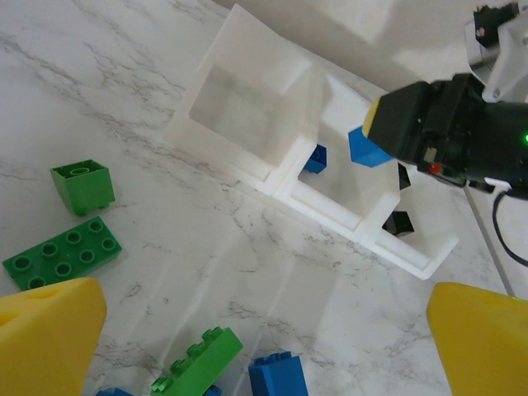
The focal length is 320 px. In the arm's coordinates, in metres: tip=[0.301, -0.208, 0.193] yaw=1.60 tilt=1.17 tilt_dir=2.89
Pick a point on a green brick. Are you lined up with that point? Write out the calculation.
Green brick: pixel (87, 247)
Going straight down, the gripper lands at: (124, 353)
Error right in the image ≈ -0.044 m
Error up in the image ≈ 0.062 m
Image right, in the arm's axes = (cos(yaw), sin(yaw)) = (cos(1.60), sin(1.60)) = (-0.029, 1.000)
Image up, in the arm's axes = (-sin(yaw), cos(yaw)) = (-1.000, -0.029)
Move = error right × image right + error up × image up = -0.044 × (-0.029, 1.000) + 0.062 × (-1.000, -0.029) = (-0.061, -0.046) m
Target = tip + move = (0.301, -0.208) + (-0.061, -0.046) = (0.240, -0.254) m
Distance to move = √((-0.061)² + (-0.046)²) = 0.076 m
Lined up (within 0.02 m)? 0.076 ≥ 0.02, so no
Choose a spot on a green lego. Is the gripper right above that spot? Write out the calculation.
Green lego: pixel (83, 183)
Going straight down, the gripper lands at: (124, 353)
Error right in the image ≈ -0.060 m
Error up in the image ≈ 0.106 m
Image right, in the arm's axes = (cos(yaw), sin(yaw)) = (cos(1.60), sin(1.60)) = (-0.029, 1.000)
Image up, in the arm's axes = (-sin(yaw), cos(yaw)) = (-1.000, -0.029)
Move = error right × image right + error up × image up = -0.060 × (-0.029, 1.000) + 0.106 × (-1.000, -0.029) = (-0.104, -0.063) m
Target = tip + move = (0.301, -0.208) + (-0.104, -0.063) = (0.197, -0.271) m
Distance to move = √((-0.104)² + (-0.063)²) = 0.122 m
Lined up (within 0.02 m)? 0.122 ≥ 0.02, so no
